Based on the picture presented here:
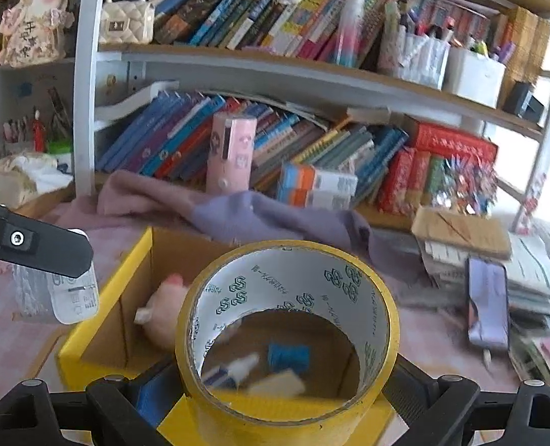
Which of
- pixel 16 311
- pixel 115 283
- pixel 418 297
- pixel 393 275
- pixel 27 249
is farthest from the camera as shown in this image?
pixel 393 275

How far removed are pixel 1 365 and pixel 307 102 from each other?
779 mm

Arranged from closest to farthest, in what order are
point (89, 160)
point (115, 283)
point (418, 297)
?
point (115, 283)
point (418, 297)
point (89, 160)

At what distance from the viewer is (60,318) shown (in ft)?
0.481

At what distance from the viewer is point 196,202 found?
633mm

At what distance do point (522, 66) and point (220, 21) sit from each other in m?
0.625

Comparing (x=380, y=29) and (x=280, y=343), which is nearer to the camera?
(x=280, y=343)

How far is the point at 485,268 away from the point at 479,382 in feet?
0.640

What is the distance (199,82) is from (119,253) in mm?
483

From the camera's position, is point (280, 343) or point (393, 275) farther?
point (393, 275)

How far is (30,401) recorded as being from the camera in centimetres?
6.7

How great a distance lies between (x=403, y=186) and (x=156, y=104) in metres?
0.548

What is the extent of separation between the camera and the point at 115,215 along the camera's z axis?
641 millimetres

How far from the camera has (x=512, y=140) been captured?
0.868 metres

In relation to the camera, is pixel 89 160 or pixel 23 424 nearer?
pixel 23 424

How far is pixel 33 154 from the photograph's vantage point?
594mm

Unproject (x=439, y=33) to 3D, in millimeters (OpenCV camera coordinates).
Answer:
(291, -353, 577)

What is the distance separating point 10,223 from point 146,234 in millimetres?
294

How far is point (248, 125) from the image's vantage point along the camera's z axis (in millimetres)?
674

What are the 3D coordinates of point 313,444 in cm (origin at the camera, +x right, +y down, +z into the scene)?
(1.1, 6.2, 9.3)

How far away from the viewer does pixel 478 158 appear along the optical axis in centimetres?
76.3

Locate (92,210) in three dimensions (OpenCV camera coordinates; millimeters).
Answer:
(-326, -29, 625)

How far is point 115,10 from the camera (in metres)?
0.592
